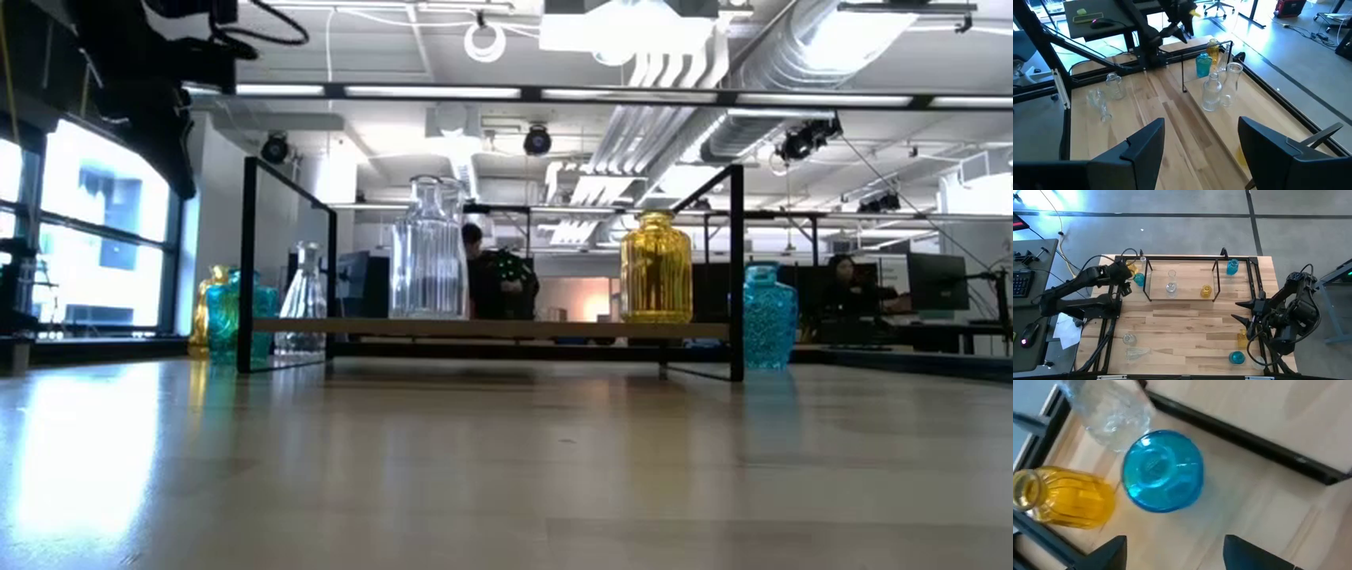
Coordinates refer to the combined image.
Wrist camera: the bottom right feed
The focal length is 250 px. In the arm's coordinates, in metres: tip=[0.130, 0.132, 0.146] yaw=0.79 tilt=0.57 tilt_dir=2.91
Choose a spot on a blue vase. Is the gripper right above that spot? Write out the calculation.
Blue vase: at (1162, 470)
Spot straight below the gripper: (1214, 540)
Offset right in the image ≈ -0.028 m
Offset up in the image ≈ 0.054 m
Image right, in the arm's axes = (cos(yaw), sin(yaw)) = (cos(0.79), sin(0.79)) = (0.704, 0.710)
Image up, in the arm's axes = (-sin(yaw), cos(yaw)) = (-0.710, 0.704)
Move = offset right × image right + offset up × image up = -0.028 × (0.704, 0.710) + 0.054 × (-0.710, 0.704) = (-0.058, 0.018) m
New position = tip + move = (0.130, 0.132) + (-0.058, 0.018) = (0.072, 0.150) m
Length of the move = √((-0.058)² + 0.018²) = 0.061 m
Lined up (within 0.02 m)? 0.061 ≥ 0.02, so no
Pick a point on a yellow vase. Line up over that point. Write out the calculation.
Yellow vase: at (1063, 499)
Spot straight below the gripper: (1214, 540)
Offset right in the image ≈ -0.122 m
Offset up in the image ≈ 0.037 m
Image right, in the arm's axes = (cos(yaw), sin(yaw)) = (cos(0.79), sin(0.79)) = (0.704, 0.710)
Image up, in the arm's axes = (-sin(yaw), cos(yaw)) = (-0.710, 0.704)
Move = offset right × image right + offset up × image up = -0.122 × (0.704, 0.710) + 0.037 × (-0.710, 0.704) = (-0.112, -0.061) m
New position = tip + move = (0.130, 0.132) + (-0.112, -0.061) = (0.018, 0.071) m
Length of the move = √((-0.112)² + (-0.061)²) = 0.128 m
Already lined up (within 0.02 m)? 0.128 ≥ 0.02, so no
